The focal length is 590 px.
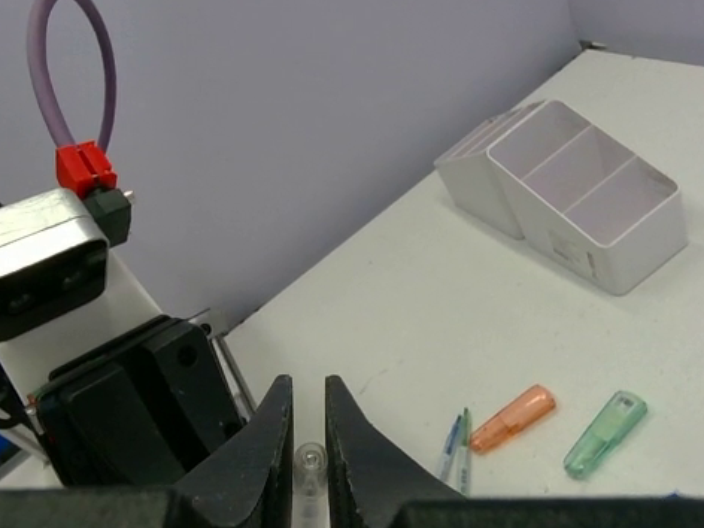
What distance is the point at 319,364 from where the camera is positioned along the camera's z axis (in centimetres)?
71.2

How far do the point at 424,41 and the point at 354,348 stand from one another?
0.454 metres

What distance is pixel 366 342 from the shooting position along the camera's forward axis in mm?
701

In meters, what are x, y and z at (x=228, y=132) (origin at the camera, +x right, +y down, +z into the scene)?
(-0.165, -0.175, 0.785)

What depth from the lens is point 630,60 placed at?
84.7 cm

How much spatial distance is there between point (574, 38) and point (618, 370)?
2.120 ft

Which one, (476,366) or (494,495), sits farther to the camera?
(476,366)

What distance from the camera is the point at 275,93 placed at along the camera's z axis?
79.1 centimetres

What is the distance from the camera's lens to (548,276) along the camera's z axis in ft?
2.102

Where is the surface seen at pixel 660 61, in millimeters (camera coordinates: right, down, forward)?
(407, -266, 813)

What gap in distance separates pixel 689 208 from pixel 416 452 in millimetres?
371

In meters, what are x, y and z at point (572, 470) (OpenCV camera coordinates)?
(0.177, 0.167, 0.472)

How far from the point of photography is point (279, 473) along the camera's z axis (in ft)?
0.275

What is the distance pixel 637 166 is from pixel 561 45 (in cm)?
47.6

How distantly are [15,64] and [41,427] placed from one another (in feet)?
1.989

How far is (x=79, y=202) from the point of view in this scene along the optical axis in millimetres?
180

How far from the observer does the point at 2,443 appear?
998 millimetres

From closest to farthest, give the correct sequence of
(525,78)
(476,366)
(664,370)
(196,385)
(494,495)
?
(494,495) < (196,385) < (664,370) < (476,366) < (525,78)

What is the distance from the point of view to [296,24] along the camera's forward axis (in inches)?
30.27

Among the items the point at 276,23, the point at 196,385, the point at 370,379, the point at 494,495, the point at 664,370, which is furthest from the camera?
the point at 276,23

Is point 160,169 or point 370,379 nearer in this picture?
point 370,379

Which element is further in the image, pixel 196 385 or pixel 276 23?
pixel 276 23

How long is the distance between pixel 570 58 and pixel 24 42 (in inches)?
31.29
